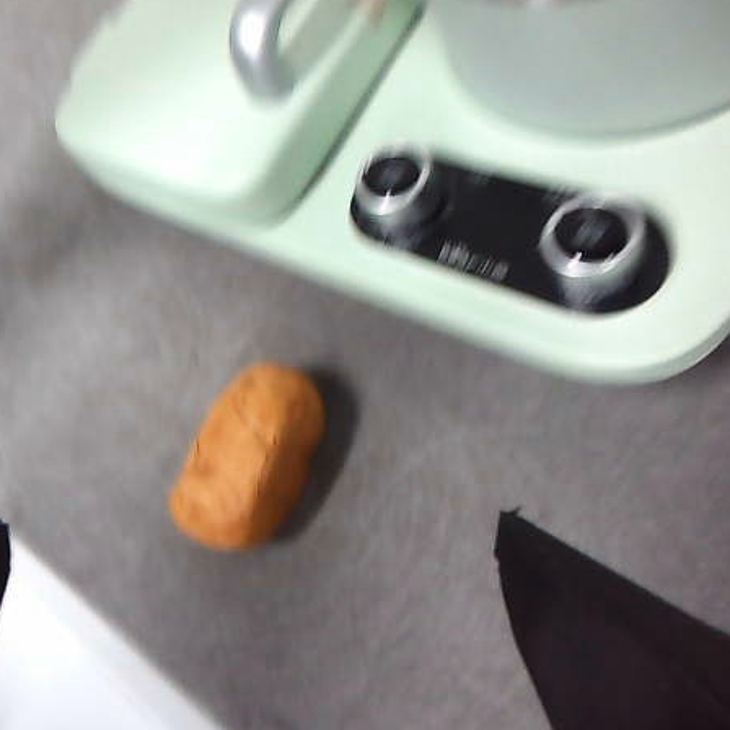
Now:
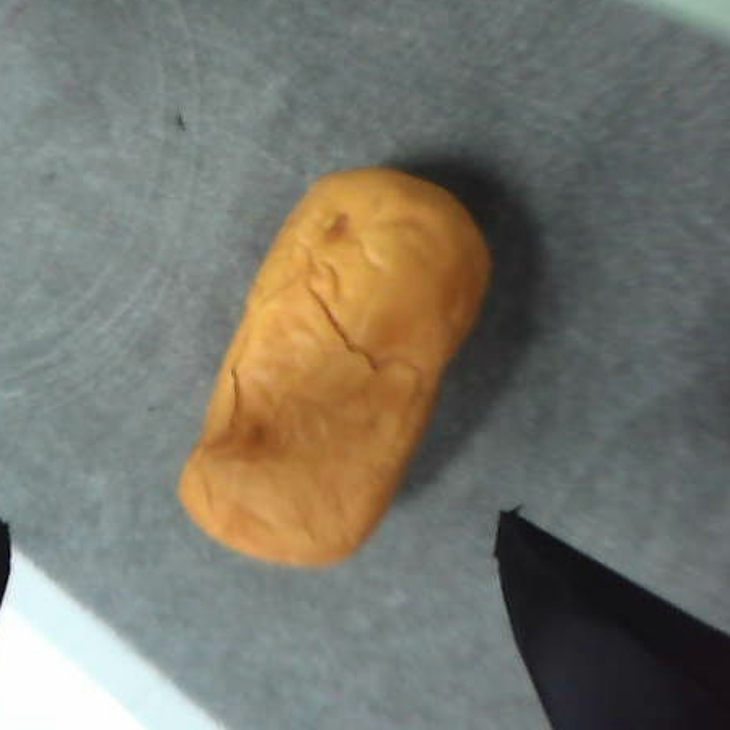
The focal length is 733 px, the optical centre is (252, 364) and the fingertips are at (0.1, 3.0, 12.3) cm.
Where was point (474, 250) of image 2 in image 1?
[315, 400]
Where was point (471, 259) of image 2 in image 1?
[312, 403]
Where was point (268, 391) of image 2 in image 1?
[212, 448]
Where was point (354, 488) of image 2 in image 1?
[246, 488]
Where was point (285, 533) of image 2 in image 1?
[215, 513]
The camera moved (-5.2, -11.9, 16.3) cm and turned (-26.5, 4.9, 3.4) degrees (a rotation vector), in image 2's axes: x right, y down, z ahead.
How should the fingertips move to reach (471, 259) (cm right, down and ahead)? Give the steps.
Same point in image 1: (312, 403)
Lens distortion: small
With the camera's turn undone = (312, 403) rotated by (26.5, -4.9, -3.4) degrees = (242, 44)
Disparity in x = 242 - 471 = -229 px
Pixels from centre = 242 - 252 = -10 px
Depth = (focal length · move right - pixels from centre · move ahead) / disparity = (733 · (-5.2) - (-10) · 16.3) / (-229) = (-3811.6 - (-163)) / (-229) = -3648.6 / (-229) = 15.9 cm
Right of the camera = (x - centre x) · depth / focal length = (471 - 252) · 15.9 / 733 = 4.8 cm
Down from the camera = (y - centre y) · depth / focal length = (259 - 364) · 15.9 / 733 = -2.3 cm
From the fingertips = (right, down, depth) - fingertips = (4.8, -2.3, 15.9) - (0.1, 3.0, 12.3) = (4.7, -5.3, 3.6) cm
Between the fingers? no
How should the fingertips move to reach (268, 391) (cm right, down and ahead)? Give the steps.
Same point in image 1: (212, 448)
Lens distortion: small
With the camera's turn undone = (212, 448) rotated by (26.5, -4.9, -3.4) degrees = (138, 101)
Disparity in y = 101 - 391 = -290 px
Pixels from centre = 101 - 364 = -263 px
Depth = (focal length · move down - pixels from centre · move ahead) / disparity = (733 · (-11.9) - (-263) · 16.3) / (-290) = (-8722.7 - (-4286.9)) / (-290) = -4435.8 / (-290) = 15.3 cm
Right of the camera = (x - centre x) · depth / focal length = (268 - 252) · 15.3 / 733 = 0.3 cm
Down from the camera = (y - centre y) · depth / focal length = (391 - 364) · 15.3 / 733 = 0.6 cm
From the fingertips = (right, down, depth) - fingertips = (0.3, 0.6, 15.3) - (0.1, 3.0, 12.3) = (0.2, -2.4, 3.0) cm
Between the fingers? no
